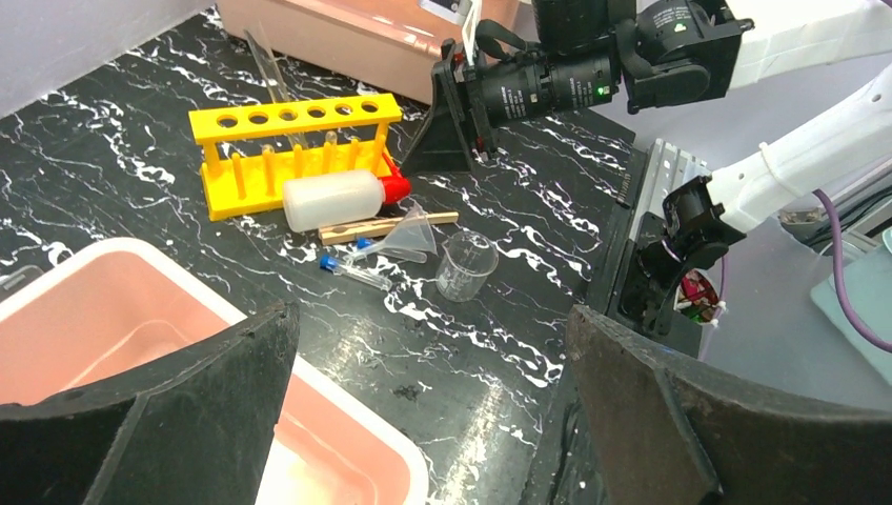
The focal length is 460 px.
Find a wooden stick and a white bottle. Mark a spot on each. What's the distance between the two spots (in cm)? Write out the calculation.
Wooden stick: pixel (342, 234), depth ≈ 52.8 cm
White bottle: pixel (332, 199), depth ≈ 50.7 cm
Offset across the image ≈ 3.8 cm
Depth offset = 52.8 - 50.7 = 2.1 cm
Straight-line distance = √(offset across the image² + depth offset²) = √(3.8² + 2.1²) = 4.3 cm
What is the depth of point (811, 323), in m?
0.657
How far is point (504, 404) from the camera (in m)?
0.482
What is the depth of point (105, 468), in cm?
6.3
